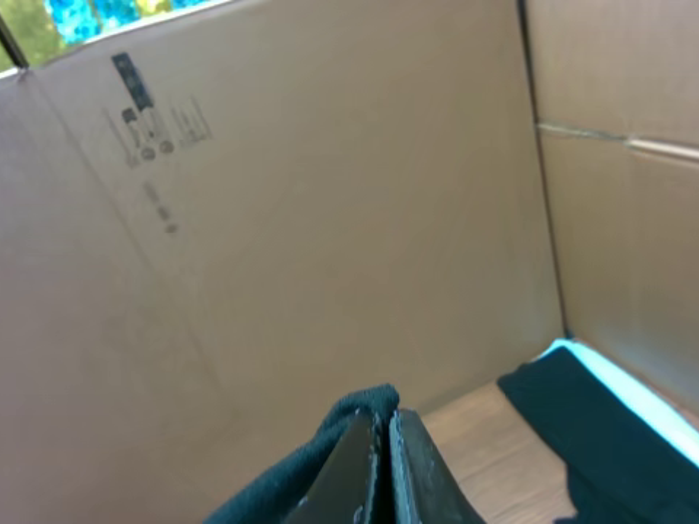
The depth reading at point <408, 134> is 28.4 inches.
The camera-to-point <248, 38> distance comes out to 24.0 inches.
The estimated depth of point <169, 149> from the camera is 24.8 inches.
